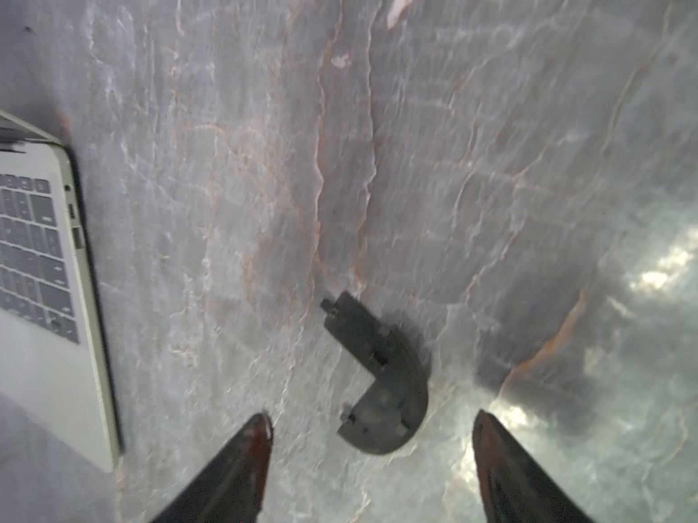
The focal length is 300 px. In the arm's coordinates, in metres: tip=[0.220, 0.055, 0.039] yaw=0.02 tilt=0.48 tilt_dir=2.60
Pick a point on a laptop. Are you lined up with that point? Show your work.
Laptop: pixel (19, 331)
Spot straight below the gripper: (398, 387)
Offset right in the picture: about -0.312 m
Offset up in the picture: about -0.033 m (as if seen from straight overhead; perspective puts the point's pixel above the landing spot)
Picture right, in the arm's axes = (cos(yaw), sin(yaw)) = (cos(0.02), sin(0.02)) = (1.000, 0.020)
Picture up, in the arm's axes = (-sin(yaw), cos(yaw)) = (-0.020, 1.000)
Move = offset right * picture right + offset up * picture up = -0.312 * (1.000, 0.020) + (-0.033) * (-0.020, 1.000) = (-0.311, -0.039) m
Target = tip + move = (0.220, 0.055) + (-0.311, -0.039) = (-0.091, 0.016) m
Length of the move = sqrt((-0.311)^2 + (-0.039)^2) = 0.313 m
Lined up (within 0.02 m)? 0.313 >= 0.02, so no
